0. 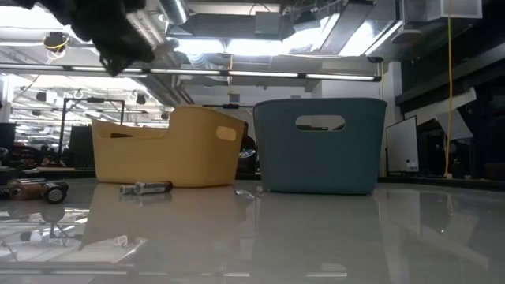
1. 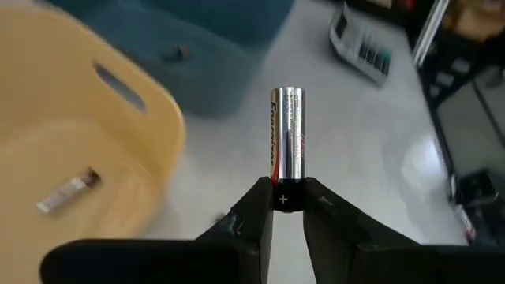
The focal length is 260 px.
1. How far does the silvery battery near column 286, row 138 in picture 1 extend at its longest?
0.054 m
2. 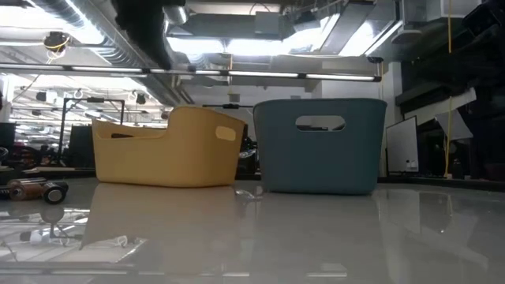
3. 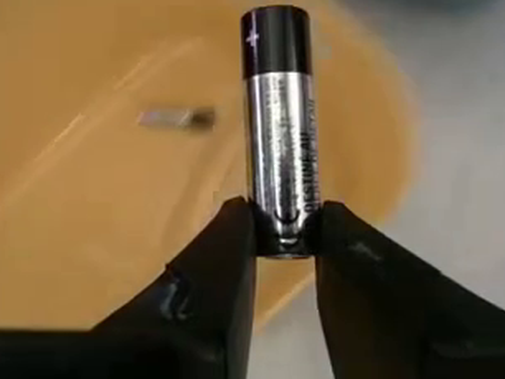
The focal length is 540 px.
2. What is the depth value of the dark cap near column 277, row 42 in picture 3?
0.104 m
